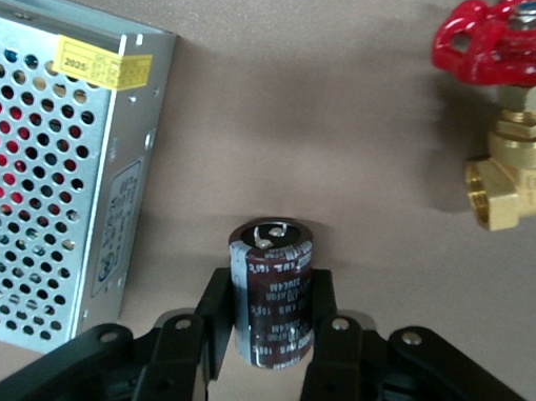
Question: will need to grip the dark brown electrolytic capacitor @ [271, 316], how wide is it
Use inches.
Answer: 1.1 in.

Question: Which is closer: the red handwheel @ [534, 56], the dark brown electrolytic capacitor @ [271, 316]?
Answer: The red handwheel.

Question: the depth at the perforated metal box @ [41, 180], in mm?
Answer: 123 mm.

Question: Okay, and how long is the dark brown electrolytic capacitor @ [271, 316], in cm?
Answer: 5.3 cm.

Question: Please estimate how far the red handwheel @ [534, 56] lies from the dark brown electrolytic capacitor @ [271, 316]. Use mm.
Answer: 110 mm.

